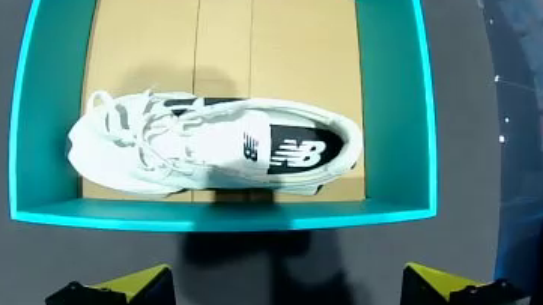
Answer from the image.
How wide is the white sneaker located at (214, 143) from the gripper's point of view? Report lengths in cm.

7.7

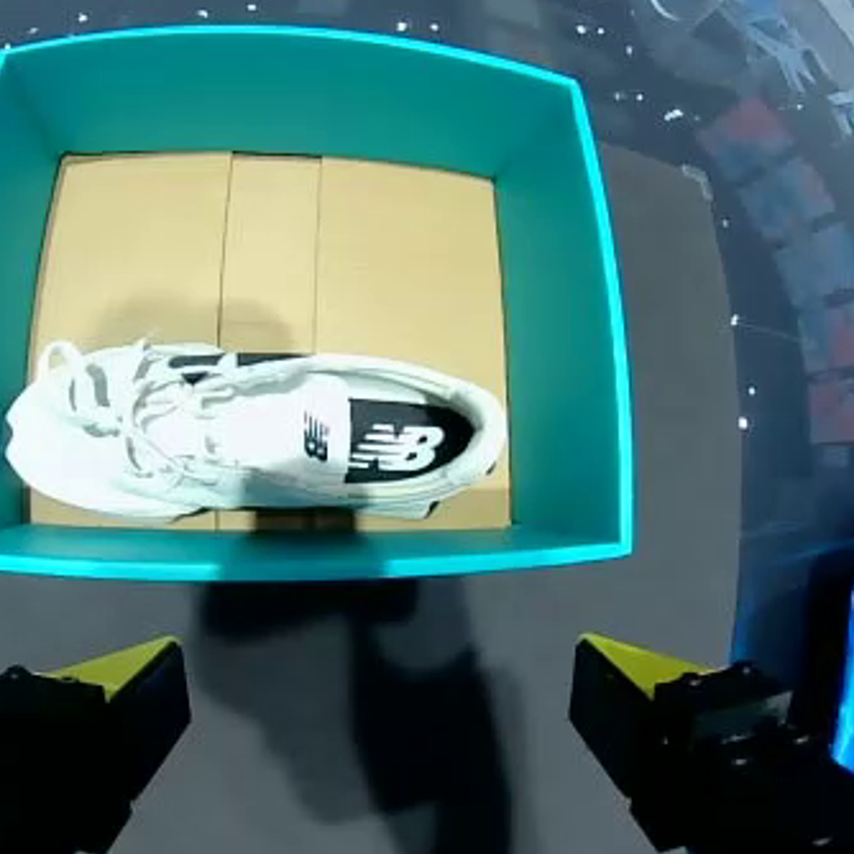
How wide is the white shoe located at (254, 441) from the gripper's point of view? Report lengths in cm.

7.7

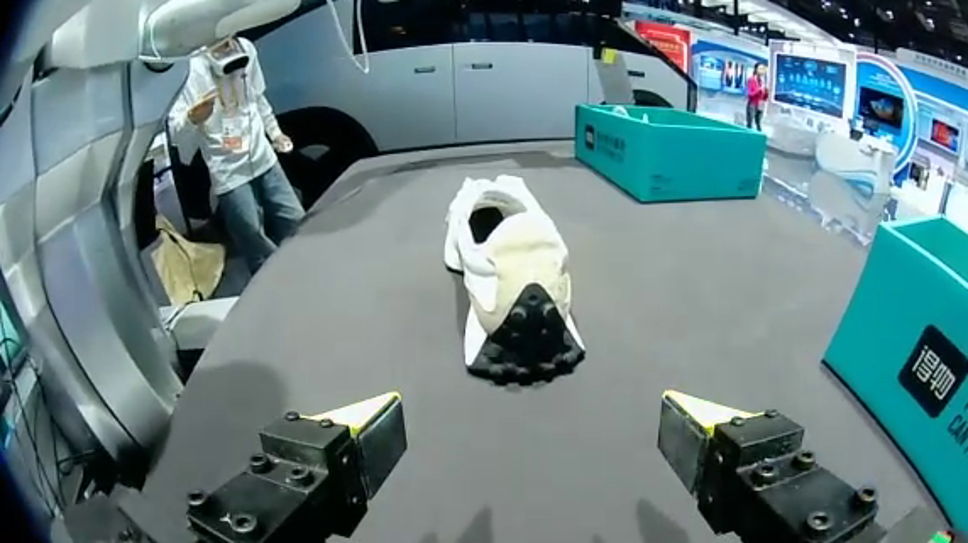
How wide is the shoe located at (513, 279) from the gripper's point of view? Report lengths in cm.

7.6

